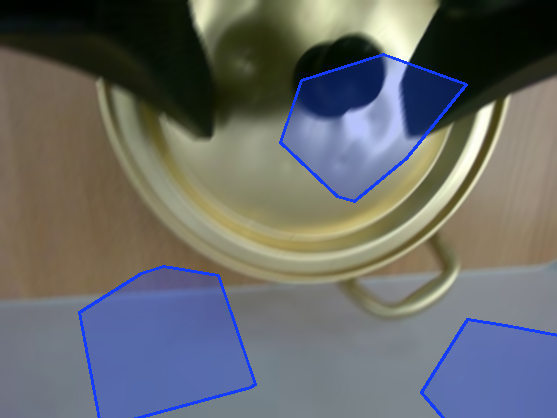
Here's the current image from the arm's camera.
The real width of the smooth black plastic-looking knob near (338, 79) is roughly 34 millimetres.
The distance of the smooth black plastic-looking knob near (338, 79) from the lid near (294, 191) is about 50 millimetres.
